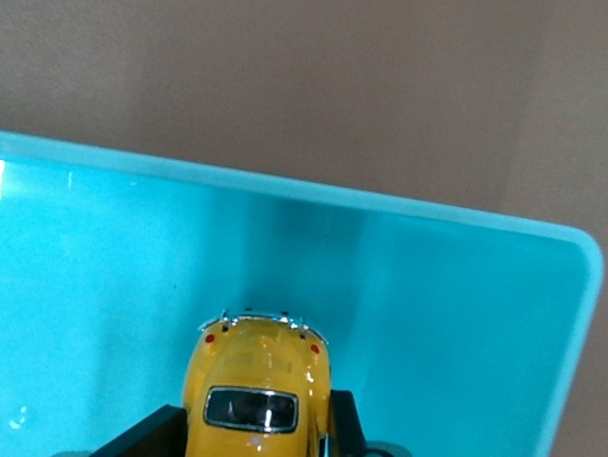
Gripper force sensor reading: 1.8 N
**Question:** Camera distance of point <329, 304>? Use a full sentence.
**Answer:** The camera is separated from point <329, 304> by 0.219 metres.

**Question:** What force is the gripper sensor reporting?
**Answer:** The gripper sensor is reporting a force of 1.8 N.

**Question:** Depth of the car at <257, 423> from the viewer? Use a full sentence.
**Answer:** The distance from the camera to the car at <257, 423> is 0.128 metres.

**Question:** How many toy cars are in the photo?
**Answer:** There is one toy car in the photo.

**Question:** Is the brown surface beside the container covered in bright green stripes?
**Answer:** No, the brown surface is plain and has no green stripes.

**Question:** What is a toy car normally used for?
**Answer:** A toy car is normally used for play or for display as a collectible.

